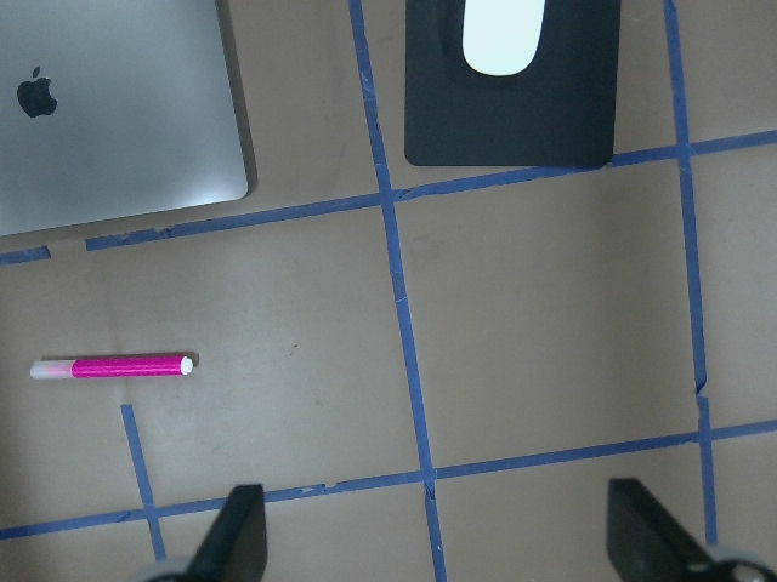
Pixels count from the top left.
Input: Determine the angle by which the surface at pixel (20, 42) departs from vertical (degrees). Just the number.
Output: 89
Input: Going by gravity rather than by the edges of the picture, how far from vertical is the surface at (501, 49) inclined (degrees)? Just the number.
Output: 78
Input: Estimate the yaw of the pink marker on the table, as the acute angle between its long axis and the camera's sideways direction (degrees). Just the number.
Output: 3
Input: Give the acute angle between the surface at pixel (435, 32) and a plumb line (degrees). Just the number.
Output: 89
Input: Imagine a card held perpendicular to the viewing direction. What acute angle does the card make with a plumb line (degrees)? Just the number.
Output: 81
